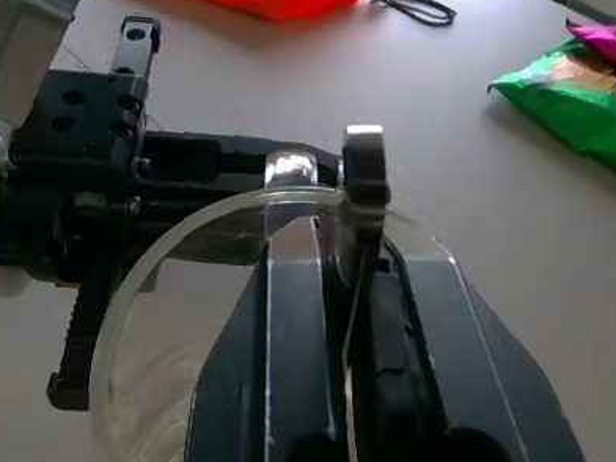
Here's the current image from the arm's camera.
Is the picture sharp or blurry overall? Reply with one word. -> Blurry
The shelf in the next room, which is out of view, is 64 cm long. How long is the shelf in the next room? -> The shelf is 64 cm long.
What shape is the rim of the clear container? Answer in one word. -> Round
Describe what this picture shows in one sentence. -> Dark gripper jaws reach over a clear round container on a pale surface, with a black mechanical device on the left and colourful packets near the top right.
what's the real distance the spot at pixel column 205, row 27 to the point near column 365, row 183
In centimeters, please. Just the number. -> 42.1
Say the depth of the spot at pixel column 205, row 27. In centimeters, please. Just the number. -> 45.3
